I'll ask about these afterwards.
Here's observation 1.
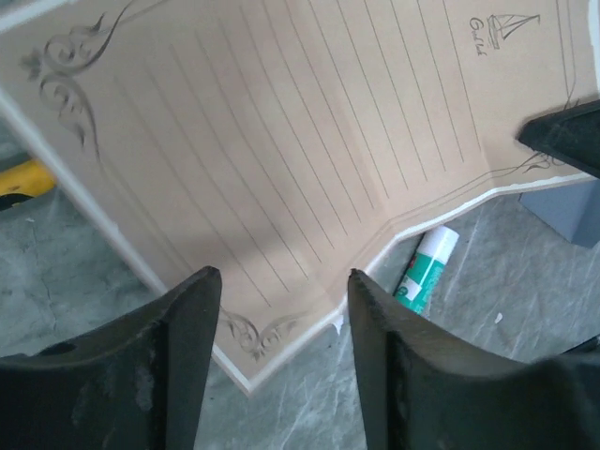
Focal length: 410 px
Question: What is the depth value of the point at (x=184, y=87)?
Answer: 16.1 cm

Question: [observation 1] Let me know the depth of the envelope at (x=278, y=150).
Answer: 19.2 cm

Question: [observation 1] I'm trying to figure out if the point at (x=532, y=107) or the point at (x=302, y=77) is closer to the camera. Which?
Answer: the point at (x=302, y=77)

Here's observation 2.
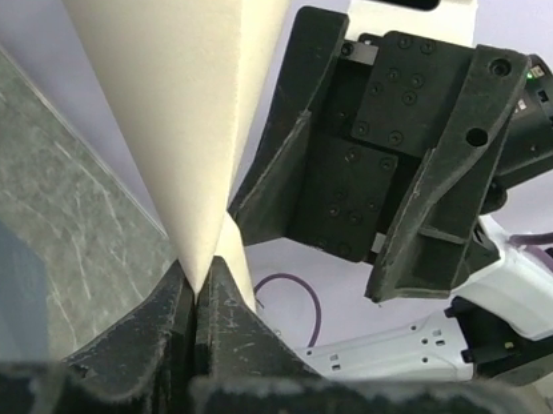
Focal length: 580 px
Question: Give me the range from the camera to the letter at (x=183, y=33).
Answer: 10.7 cm

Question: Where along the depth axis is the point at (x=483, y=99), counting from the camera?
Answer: 22.5 cm

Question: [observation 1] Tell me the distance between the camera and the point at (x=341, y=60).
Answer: 19.8 cm

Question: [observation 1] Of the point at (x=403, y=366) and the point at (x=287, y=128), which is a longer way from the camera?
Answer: the point at (x=287, y=128)

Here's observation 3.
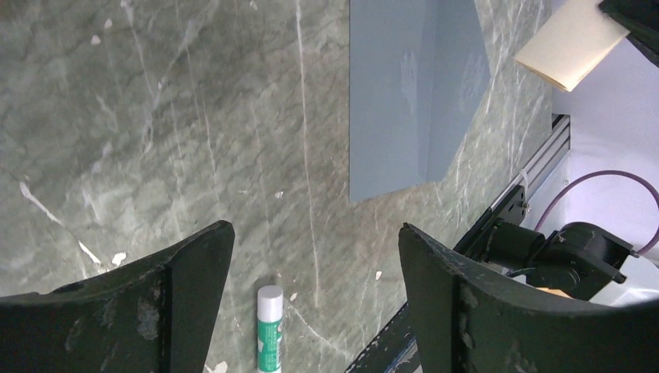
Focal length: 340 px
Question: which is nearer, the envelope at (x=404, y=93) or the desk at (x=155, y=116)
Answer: the desk

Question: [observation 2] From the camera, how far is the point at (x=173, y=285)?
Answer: 11.5 cm

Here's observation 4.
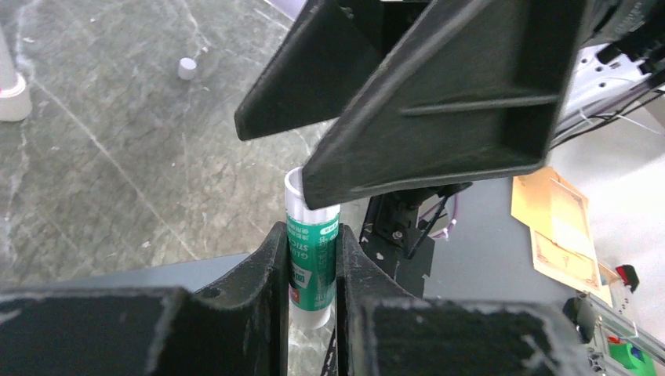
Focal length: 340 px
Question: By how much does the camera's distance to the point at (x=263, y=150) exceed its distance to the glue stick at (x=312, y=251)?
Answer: 35.1 cm

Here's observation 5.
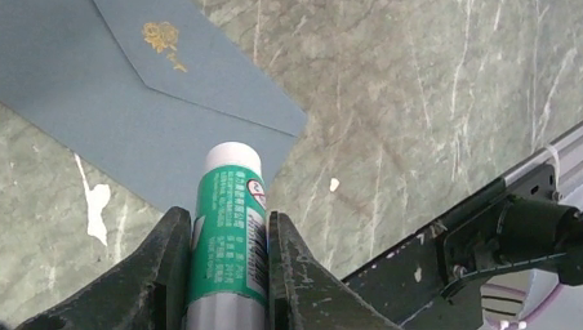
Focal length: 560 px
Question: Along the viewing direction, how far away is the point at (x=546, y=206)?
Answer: 51.6 cm

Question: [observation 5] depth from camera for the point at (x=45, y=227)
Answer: 28.0 cm

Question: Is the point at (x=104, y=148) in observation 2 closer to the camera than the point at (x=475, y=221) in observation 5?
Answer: nope

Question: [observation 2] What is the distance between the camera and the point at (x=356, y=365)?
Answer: 57.1 cm

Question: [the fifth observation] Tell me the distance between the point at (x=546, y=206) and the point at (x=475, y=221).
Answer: 6.4 cm

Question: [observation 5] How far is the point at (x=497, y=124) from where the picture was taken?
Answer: 54.7 cm

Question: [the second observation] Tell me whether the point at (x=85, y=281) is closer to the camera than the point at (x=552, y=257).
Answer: nope

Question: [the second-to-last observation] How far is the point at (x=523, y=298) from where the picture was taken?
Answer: 59.3 cm

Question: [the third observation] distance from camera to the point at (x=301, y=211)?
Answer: 27.6 cm

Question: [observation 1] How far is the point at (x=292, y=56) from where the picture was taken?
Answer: 18.5 cm

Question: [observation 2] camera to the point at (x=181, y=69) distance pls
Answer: 11.0 cm

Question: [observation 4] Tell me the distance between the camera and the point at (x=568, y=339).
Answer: 3.3 cm

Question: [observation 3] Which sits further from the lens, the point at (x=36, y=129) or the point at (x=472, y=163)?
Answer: the point at (x=472, y=163)

